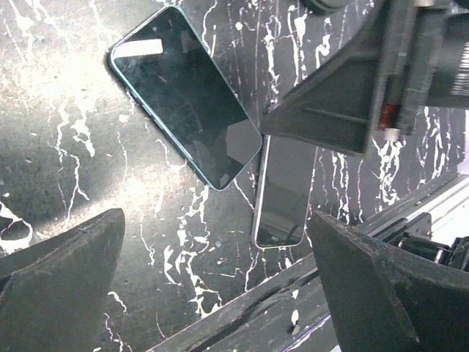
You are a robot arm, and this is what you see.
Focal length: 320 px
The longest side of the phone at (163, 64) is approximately 15.0 centimeters.
